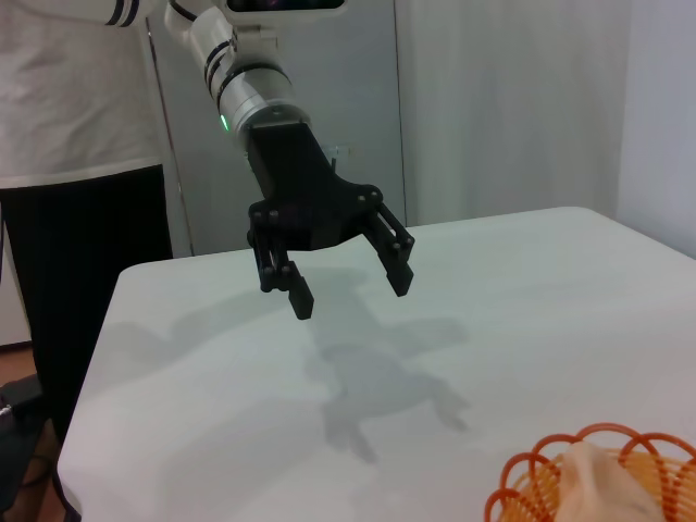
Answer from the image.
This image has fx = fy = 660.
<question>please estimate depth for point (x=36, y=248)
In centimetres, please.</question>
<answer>109.2 cm</answer>
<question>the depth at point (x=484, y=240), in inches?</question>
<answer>31.5 in</answer>
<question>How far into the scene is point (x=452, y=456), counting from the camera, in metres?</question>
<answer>0.428 m</answer>
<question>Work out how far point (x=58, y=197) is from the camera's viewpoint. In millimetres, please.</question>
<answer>1065 mm</answer>
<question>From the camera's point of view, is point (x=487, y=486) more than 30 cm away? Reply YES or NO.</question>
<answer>YES</answer>
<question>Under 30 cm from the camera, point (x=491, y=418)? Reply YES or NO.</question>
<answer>NO</answer>
